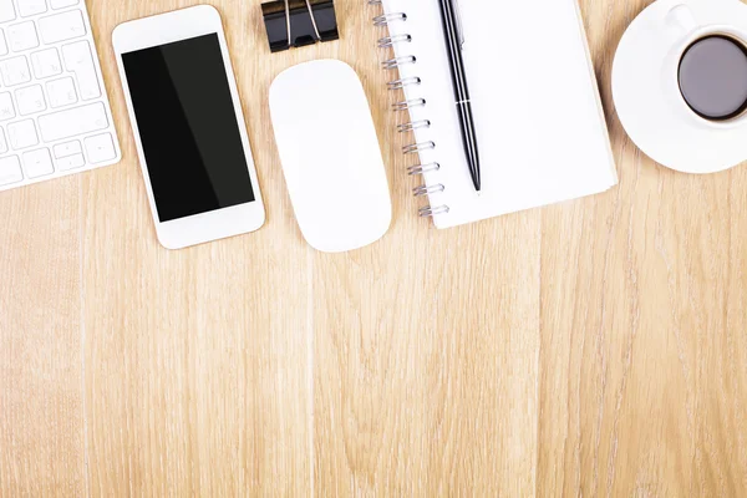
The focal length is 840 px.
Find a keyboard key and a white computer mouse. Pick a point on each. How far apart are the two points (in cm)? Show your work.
Keyboard key: pixel (72, 122), depth ≈ 51.1 cm
White computer mouse: pixel (330, 155), depth ≈ 49.9 cm
Offset across the image ≈ 15.8 cm
Depth offset = 51.1 - 49.9 = 1.2 cm
Total distance = √(offset across the image² + depth offset²) = √(15.8² + 1.2²) = 15.8 cm
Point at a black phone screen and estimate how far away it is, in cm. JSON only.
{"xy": [187, 126], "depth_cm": 50.8}
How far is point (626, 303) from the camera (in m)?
0.527
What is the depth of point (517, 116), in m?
0.503
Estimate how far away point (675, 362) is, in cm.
52.7
